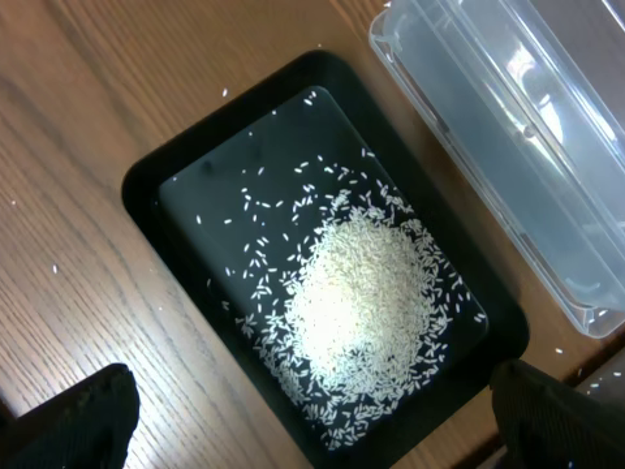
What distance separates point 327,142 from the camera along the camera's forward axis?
337 millimetres

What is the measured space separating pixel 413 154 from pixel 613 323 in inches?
8.95

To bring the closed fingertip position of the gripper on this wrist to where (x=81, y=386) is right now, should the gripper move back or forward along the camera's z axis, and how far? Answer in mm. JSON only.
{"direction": "back", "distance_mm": 17}

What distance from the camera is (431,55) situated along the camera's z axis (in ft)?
1.015

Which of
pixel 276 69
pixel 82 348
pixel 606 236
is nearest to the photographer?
pixel 606 236

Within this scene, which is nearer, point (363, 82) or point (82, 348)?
point (82, 348)

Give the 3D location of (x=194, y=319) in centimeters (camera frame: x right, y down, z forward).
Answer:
(-8.8, 6.4, 31.6)

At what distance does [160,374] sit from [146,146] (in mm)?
171

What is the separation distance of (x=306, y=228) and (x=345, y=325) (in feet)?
0.265

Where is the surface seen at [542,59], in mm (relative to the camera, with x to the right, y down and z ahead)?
(199, -151, 363)

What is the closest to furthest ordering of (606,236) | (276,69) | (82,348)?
(606,236), (82,348), (276,69)

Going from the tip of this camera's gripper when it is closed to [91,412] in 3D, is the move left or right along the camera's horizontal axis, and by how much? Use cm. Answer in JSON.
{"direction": "left", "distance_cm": 3.9}

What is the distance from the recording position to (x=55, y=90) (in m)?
0.313

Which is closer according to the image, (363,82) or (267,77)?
(267,77)

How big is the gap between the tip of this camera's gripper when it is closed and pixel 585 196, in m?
0.240

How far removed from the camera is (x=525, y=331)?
0.320m

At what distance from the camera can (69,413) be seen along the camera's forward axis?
70mm

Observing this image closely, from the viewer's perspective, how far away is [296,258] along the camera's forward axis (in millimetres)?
328

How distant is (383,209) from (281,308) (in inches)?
4.40

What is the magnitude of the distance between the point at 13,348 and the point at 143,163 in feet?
0.532

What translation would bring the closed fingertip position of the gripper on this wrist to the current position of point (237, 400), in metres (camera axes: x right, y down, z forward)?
(-0.055, 0.091, 0.221)

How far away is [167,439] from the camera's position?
0.308 metres

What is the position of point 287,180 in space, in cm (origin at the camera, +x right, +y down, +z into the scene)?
(-2.0, -4.2, 33.1)

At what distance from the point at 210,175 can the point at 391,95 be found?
0.160 metres

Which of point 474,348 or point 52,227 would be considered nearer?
point 52,227

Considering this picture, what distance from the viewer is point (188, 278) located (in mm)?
316

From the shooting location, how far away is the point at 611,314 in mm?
357
